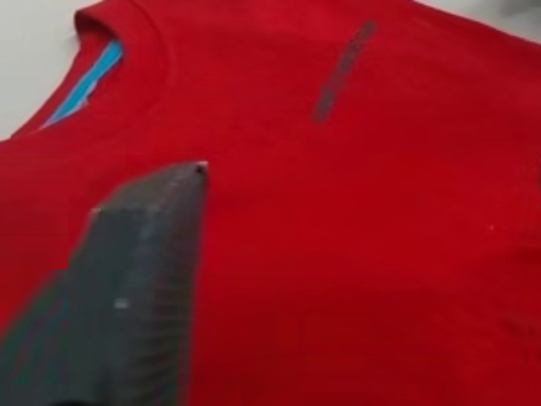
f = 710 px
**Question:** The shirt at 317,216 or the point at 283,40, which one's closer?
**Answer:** The shirt at 317,216.

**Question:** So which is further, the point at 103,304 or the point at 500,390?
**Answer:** The point at 500,390.

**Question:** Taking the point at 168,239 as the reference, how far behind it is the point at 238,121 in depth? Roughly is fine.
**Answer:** 18 centimetres.

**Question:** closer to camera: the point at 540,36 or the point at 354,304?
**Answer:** The point at 354,304.

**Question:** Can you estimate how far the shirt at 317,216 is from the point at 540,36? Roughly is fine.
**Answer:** 16 centimetres.

